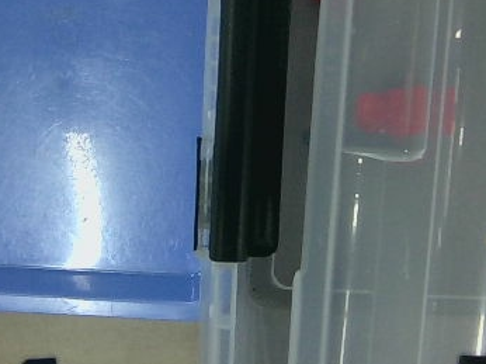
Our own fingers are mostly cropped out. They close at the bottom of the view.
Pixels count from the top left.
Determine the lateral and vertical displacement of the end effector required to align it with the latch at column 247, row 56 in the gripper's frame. right: 0.1 inches, up: 3.0 inches
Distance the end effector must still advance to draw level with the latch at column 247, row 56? 5.4 inches
